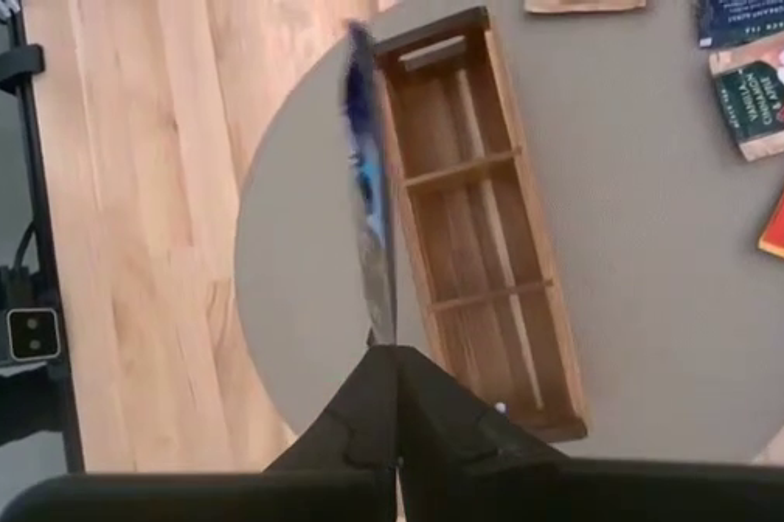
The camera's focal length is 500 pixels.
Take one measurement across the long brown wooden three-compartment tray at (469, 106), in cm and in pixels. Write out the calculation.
True span ≈ 7.8 cm
Edges: (408, 251), (543, 219)
Span in the image = sqrt((543 - 408)^2 + (251 - 219)^2) = 139 px
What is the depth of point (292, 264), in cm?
37.8
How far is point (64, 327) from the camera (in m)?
0.447
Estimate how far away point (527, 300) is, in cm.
31.4
